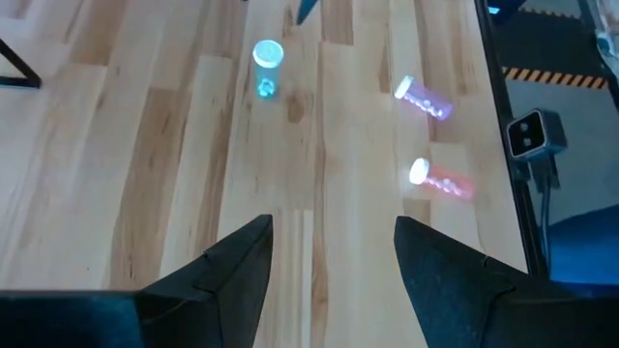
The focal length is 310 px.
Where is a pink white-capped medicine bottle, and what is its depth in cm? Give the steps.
Position in the image: (411, 91)
Opposite edges: (399, 84), (448, 115)
Apparent size = √((448 - 399)² + (115 - 84)²) = 58 px
True size ≈ 6.8 cm
Distance = focal length × true size / apparent size = 310 × 6.8 / 58 = 36.3 cm
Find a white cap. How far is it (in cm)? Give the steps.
Position in the image: (267, 53)
Opposite edges: (252, 54), (283, 54)
Apparent size = 283 - 252 = 31 px
True size ≈ 2.8 cm
Distance = focal length × true size / apparent size = 310 × 2.8 / 31 = 28.0 cm
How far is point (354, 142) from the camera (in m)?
0.340
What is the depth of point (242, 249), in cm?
7.6
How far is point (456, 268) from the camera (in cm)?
7.1
